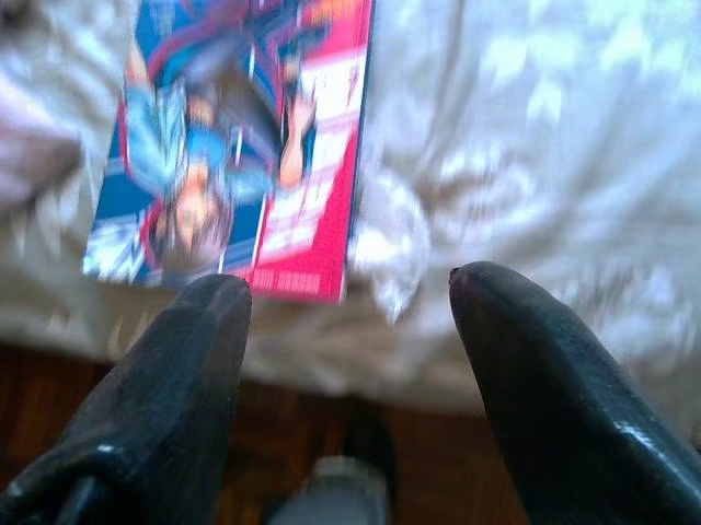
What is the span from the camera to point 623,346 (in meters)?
0.281

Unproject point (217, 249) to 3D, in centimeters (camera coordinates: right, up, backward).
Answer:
(-8.1, 0.6, -26.9)

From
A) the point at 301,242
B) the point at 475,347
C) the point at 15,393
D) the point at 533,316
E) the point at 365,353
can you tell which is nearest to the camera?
the point at 533,316

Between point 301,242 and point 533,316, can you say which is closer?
point 533,316

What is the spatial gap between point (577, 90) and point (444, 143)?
3.83 inches

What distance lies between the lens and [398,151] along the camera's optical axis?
280 mm

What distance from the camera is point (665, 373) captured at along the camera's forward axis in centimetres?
28.8

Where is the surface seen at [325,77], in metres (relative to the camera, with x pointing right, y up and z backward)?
(-0.015, 0.120, -0.286)

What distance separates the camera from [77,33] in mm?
304

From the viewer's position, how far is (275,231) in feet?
0.877

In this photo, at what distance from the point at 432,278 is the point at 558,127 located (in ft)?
0.424

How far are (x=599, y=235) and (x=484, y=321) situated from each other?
230 mm

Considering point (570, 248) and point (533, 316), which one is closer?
point (533, 316)

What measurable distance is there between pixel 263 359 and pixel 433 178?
176mm

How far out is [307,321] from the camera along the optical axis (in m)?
0.308

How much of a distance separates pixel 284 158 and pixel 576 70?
0.669 feet

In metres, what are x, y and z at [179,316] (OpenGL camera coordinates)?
(-0.029, -0.010, -0.074)

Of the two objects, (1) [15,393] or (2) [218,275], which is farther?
(1) [15,393]

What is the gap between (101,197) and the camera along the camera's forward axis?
276 millimetres

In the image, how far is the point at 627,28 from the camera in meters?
0.294

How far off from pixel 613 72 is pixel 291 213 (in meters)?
0.234

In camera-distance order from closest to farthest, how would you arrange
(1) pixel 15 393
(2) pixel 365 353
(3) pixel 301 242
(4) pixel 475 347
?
(4) pixel 475 347 → (3) pixel 301 242 → (2) pixel 365 353 → (1) pixel 15 393

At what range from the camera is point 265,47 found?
289 mm
